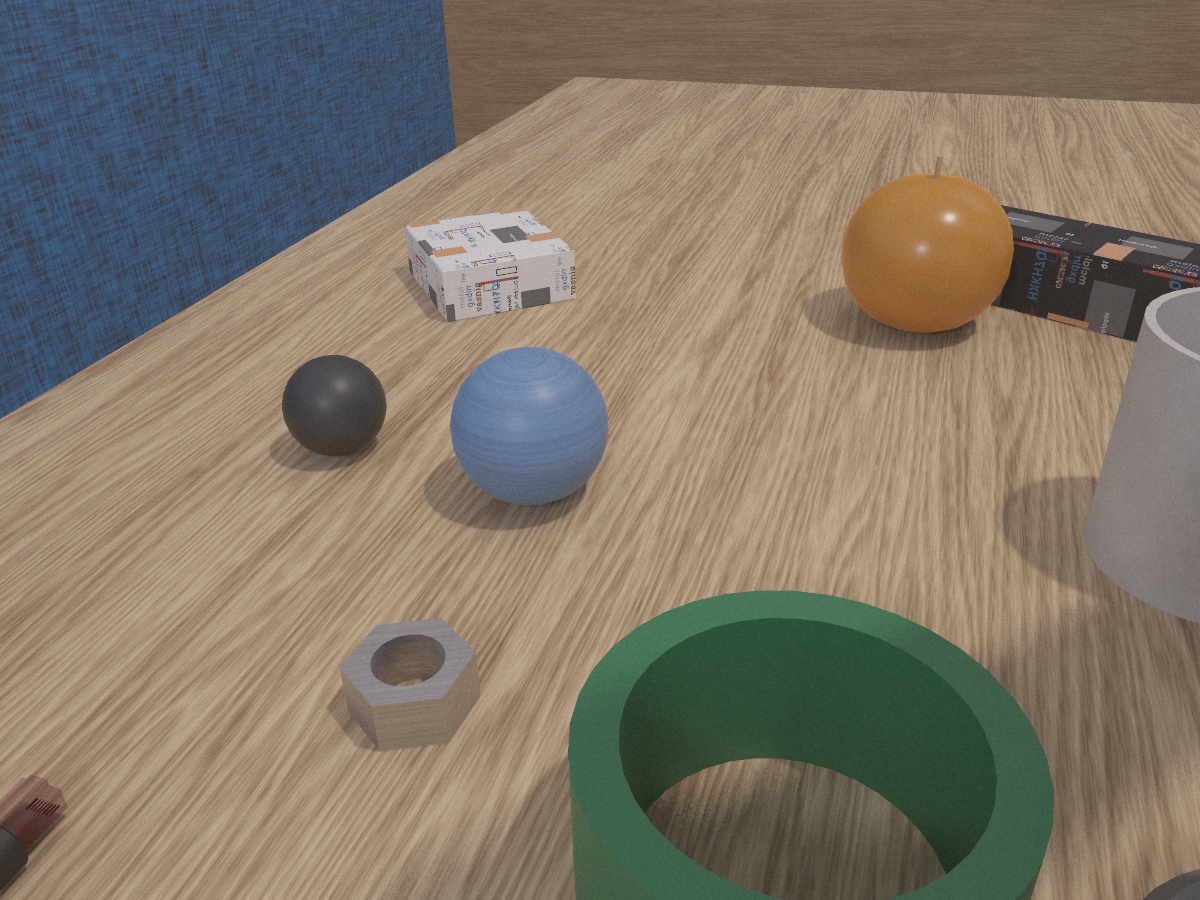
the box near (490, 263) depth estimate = 506 mm.
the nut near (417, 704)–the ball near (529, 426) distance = 105 mm.
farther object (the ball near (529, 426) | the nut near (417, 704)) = The ball.
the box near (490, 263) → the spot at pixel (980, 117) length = 552 mm.
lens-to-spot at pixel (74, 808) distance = 256 mm.
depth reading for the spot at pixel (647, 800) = 250 mm.
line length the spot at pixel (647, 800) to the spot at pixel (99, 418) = 308 mm.
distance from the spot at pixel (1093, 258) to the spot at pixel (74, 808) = 462 mm.
